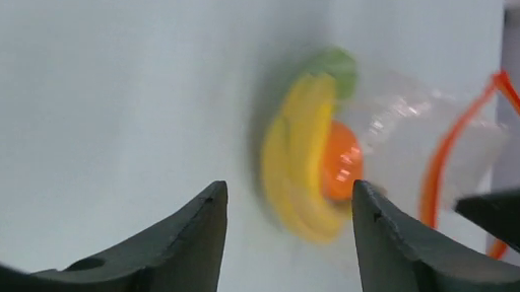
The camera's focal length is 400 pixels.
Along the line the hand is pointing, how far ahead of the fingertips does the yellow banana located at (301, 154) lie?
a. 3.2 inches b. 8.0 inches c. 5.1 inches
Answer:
c
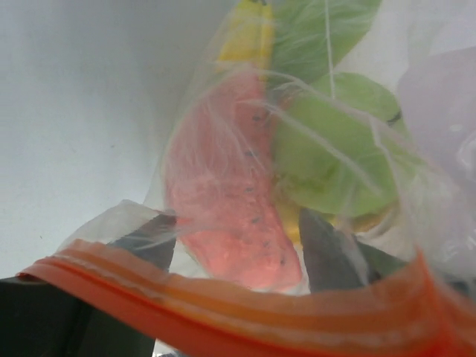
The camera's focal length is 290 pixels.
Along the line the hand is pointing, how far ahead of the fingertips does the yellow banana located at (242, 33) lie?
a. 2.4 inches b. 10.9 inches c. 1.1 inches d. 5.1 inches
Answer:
d
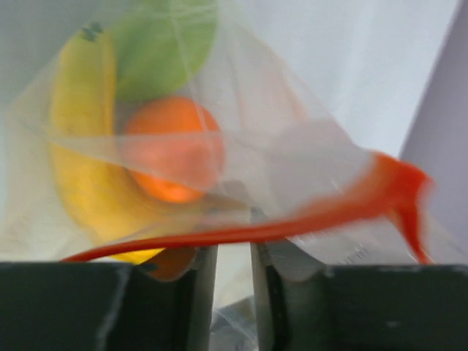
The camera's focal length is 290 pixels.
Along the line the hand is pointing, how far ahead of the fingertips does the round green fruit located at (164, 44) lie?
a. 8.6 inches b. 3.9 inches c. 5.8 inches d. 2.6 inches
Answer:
c
